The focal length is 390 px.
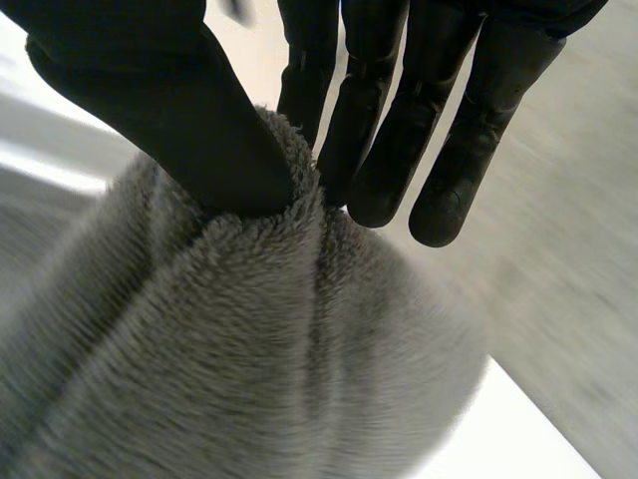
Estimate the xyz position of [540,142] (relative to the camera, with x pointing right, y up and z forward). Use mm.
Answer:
(341, 142, 589)

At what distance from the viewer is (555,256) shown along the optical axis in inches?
22.01

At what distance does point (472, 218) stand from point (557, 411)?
300 mm

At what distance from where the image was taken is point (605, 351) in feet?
1.67

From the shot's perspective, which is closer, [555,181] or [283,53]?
[555,181]

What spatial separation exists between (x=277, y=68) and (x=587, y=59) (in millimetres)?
562

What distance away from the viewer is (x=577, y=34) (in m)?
0.57

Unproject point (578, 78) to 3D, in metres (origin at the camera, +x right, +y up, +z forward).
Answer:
(0.385, 0.231, 0.568)

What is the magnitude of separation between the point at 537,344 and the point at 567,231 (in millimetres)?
168

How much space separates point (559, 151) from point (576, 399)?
0.35 m

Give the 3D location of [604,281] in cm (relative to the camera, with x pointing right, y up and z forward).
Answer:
(38.7, -6.1, 52.0)

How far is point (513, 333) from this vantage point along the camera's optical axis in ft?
1.90

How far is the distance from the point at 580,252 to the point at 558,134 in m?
0.18

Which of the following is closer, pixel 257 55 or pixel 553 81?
pixel 553 81

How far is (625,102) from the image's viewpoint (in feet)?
1.74

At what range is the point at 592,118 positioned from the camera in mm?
551

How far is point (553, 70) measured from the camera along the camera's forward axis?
589mm

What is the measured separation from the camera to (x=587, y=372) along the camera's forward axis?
0.52m

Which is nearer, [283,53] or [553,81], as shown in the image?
[553,81]

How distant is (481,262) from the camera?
622 millimetres

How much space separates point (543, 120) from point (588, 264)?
0.22 m
